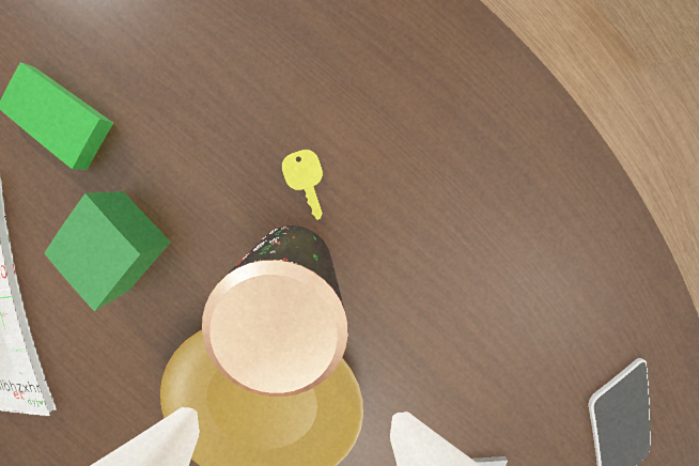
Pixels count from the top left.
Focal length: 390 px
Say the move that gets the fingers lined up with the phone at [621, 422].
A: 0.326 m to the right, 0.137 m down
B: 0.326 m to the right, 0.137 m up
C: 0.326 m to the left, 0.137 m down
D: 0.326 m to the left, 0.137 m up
A

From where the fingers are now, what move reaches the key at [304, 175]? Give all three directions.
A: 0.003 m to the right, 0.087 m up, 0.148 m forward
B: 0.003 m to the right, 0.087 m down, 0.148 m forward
A

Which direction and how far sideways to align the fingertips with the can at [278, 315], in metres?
0.006 m to the left

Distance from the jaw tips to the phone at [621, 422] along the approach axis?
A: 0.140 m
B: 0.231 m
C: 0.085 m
A

